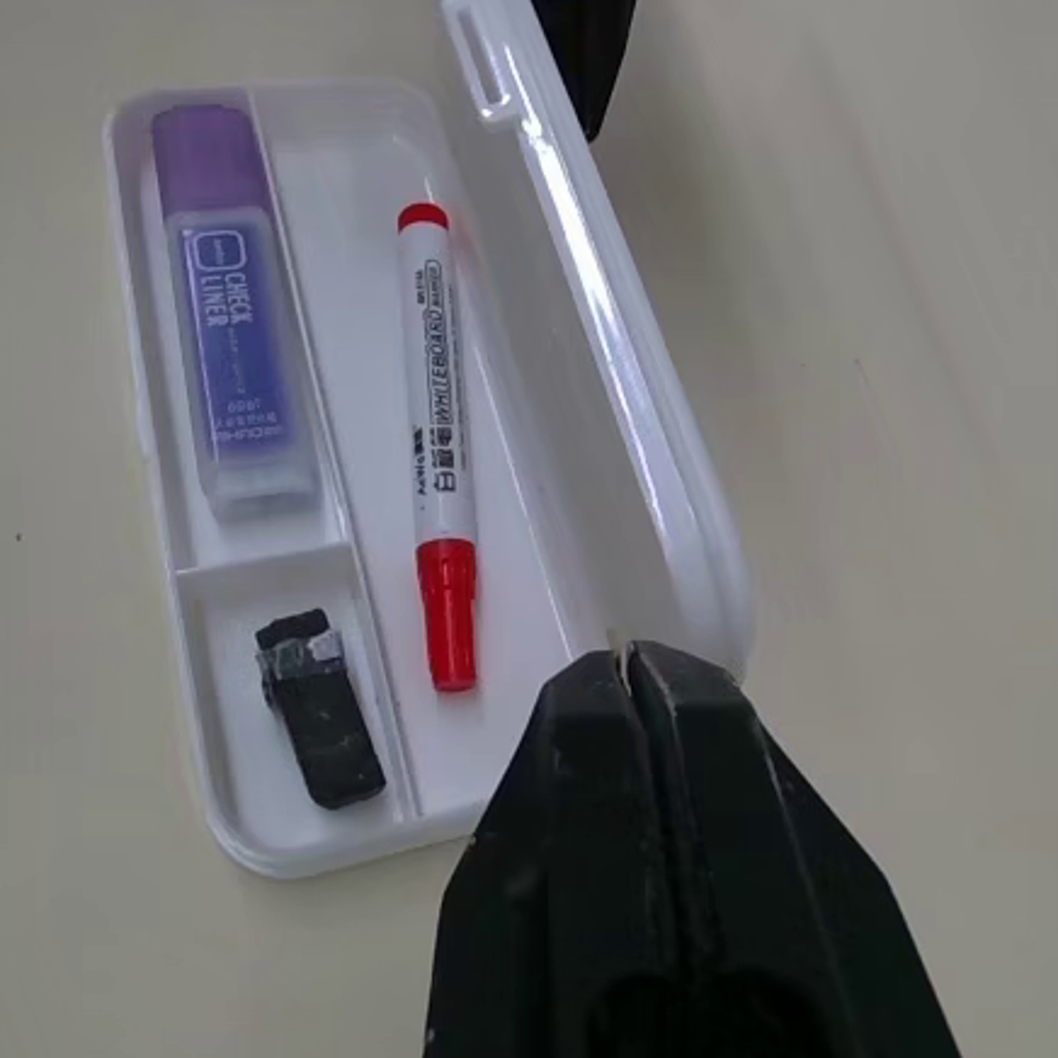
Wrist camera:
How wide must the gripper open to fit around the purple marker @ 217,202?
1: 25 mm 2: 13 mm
1
